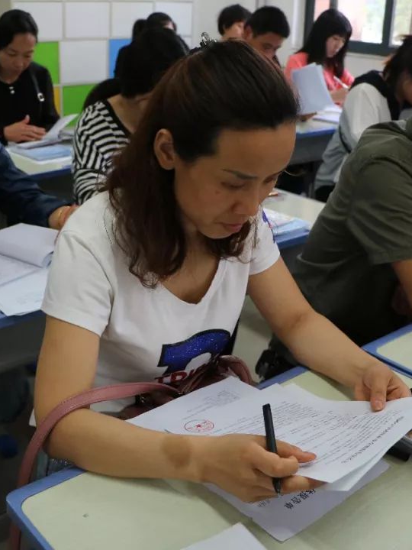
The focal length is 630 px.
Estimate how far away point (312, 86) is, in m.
3.717
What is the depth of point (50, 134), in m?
3.106
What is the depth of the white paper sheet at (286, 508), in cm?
84.2
